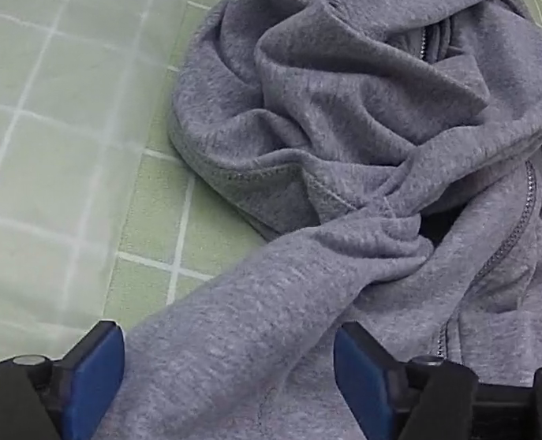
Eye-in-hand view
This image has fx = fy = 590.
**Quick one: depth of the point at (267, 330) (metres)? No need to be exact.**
0.17 metres

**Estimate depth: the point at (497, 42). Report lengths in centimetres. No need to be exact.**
27 centimetres

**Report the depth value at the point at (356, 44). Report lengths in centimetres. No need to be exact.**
22 centimetres

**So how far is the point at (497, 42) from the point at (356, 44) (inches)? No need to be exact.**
4 inches

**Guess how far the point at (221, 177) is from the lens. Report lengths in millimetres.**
227 millimetres

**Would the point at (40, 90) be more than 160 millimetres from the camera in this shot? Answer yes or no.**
yes

